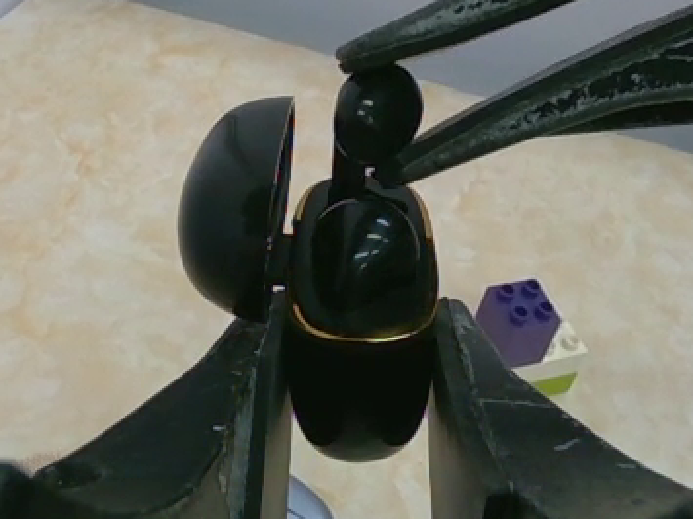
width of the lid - 1.5 cm
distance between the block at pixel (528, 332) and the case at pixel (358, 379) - 35.2 cm
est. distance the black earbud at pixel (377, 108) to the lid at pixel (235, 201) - 2.8 cm
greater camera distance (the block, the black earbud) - The block
